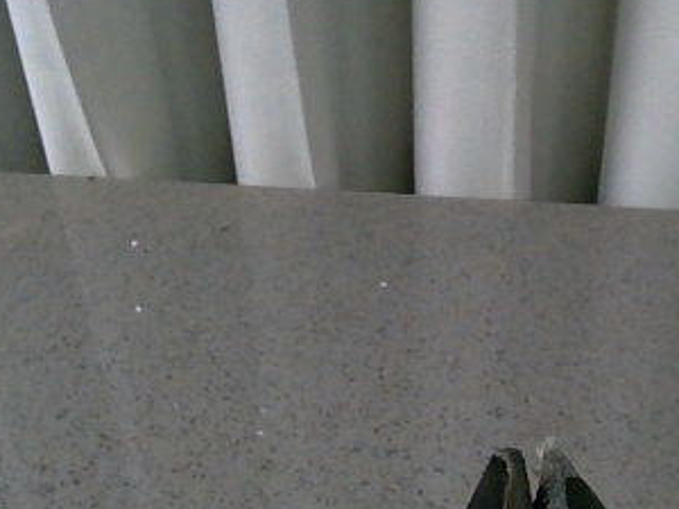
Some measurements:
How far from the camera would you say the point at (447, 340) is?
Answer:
0.489 m
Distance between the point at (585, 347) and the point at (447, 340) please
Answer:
0.075 m
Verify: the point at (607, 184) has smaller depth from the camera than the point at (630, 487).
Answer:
no
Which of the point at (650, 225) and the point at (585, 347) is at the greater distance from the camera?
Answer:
the point at (650, 225)
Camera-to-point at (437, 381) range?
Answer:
0.459 m
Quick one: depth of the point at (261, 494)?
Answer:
0.400 m
